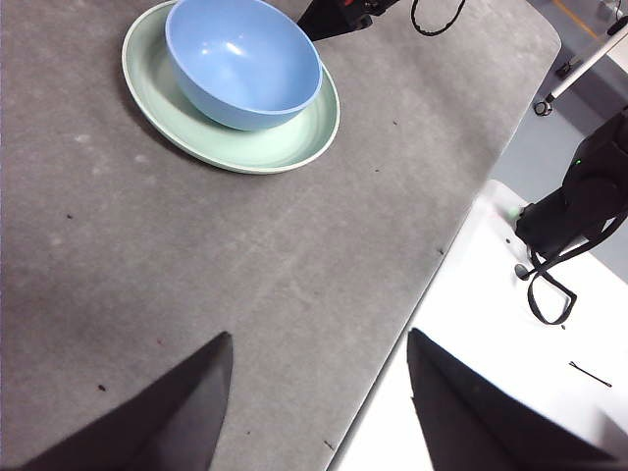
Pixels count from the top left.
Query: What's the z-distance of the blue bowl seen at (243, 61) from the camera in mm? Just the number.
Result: 443
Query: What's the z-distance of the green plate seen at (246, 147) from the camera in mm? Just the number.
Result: 408
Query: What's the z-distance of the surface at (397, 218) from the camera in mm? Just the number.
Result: 450
